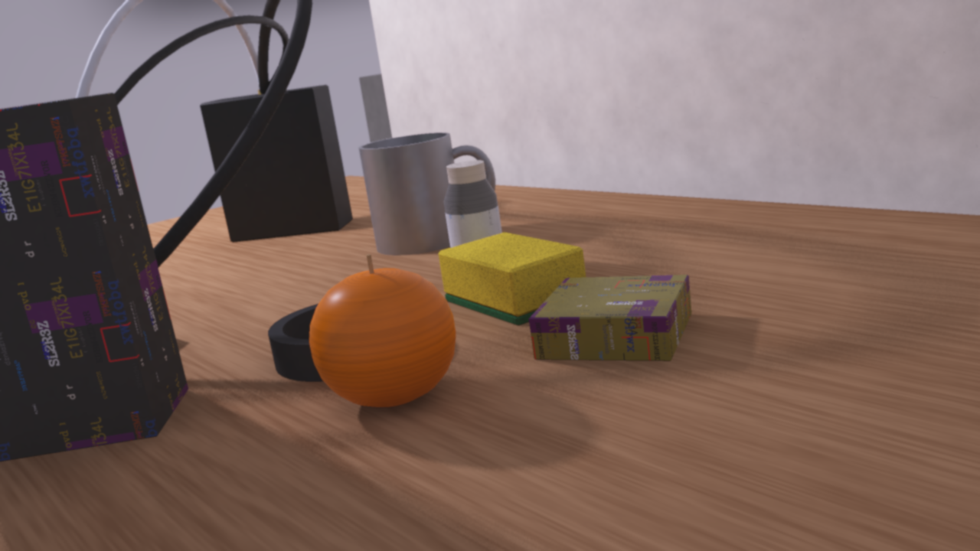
The camera sees the box at column 612, row 318 at a depth of 48 cm.
With the sponge at column 507, row 274 set to zero depth, the mug at column 412, row 190 sits at 23 cm.
As for the bottle at column 470, row 203 and point column 917, row 364, the farther away is the bottle at column 470, row 203.
In this photo, of point column 449, row 490 and point column 436, row 275, the more distant one is point column 436, row 275.
By my estimate, point column 99, row 189 is 45 cm from the camera.
Measured point to point, the sponge at column 507, row 274 and the box at column 612, row 318 are 10 cm apart.
From where the picture was taken, point column 11, row 230 is about 44 cm away.
A straight line from the bottle at column 470, row 203 to the mug at column 412, row 190 would be 13 cm long.
